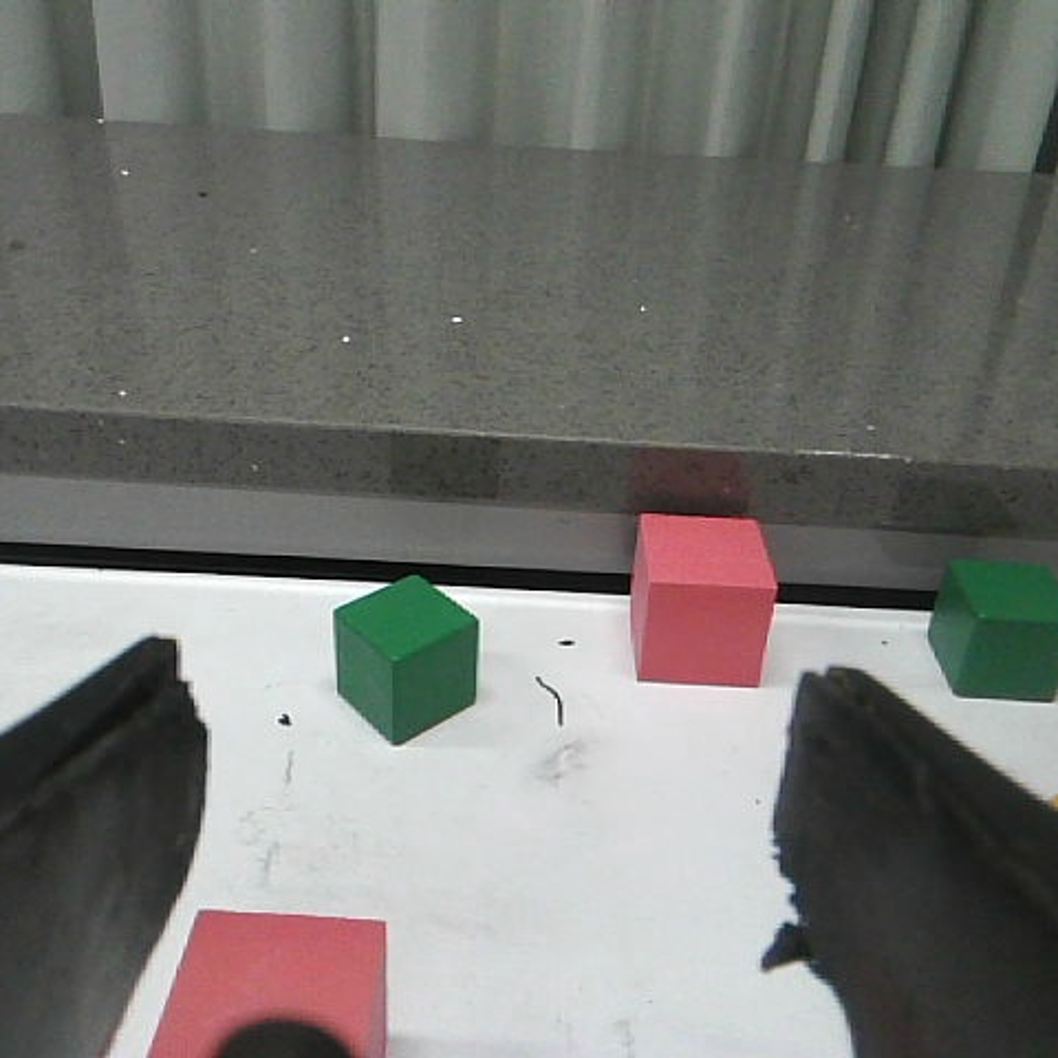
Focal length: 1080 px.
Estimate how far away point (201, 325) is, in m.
0.644
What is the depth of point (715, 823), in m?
0.452
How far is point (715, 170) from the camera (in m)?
1.034
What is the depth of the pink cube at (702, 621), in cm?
53.0
